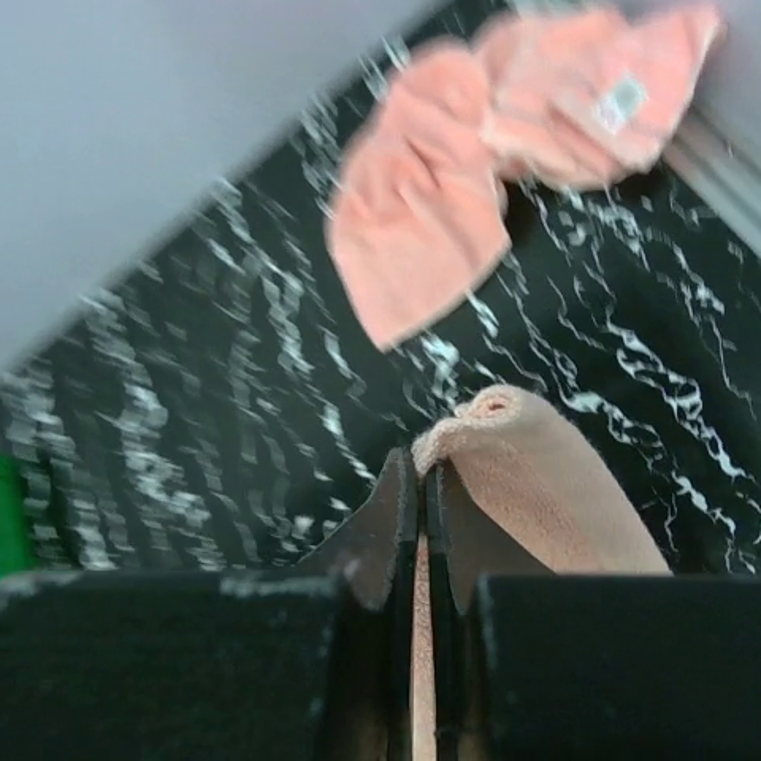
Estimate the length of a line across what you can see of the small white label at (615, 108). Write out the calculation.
True size ≈ 4.4 cm
Opposite edges: (601, 123), (640, 84)
Size in the image = √((640 - 601)² + (123 - 84)²) = 55 px
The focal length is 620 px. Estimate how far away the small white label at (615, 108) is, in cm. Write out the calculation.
Distance from the camera = focal length · true size / size in the image = 620 · 4.4 / 55 = 49.6 cm
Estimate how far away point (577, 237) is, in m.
0.550
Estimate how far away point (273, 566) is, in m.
0.589
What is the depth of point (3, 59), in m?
0.530
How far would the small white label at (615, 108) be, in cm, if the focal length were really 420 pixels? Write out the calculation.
Distance from the camera = focal length · true size / size in the image = 420 · 4.4 / 55 = 33.6 cm
